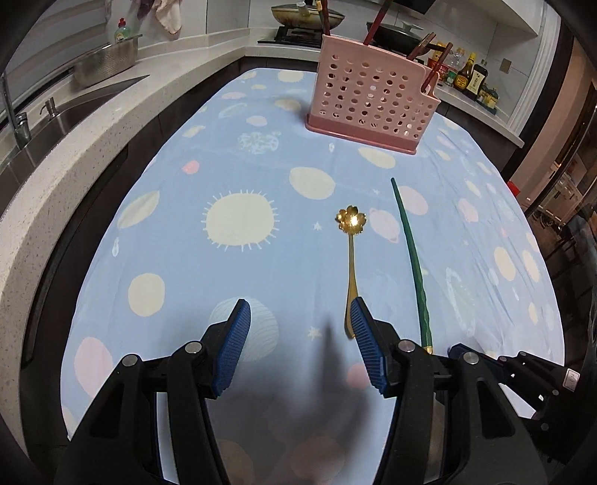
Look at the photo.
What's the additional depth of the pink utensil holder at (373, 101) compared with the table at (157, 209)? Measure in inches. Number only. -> 2.7
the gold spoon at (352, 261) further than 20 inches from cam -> No.
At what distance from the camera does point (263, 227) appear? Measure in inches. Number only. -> 7.6
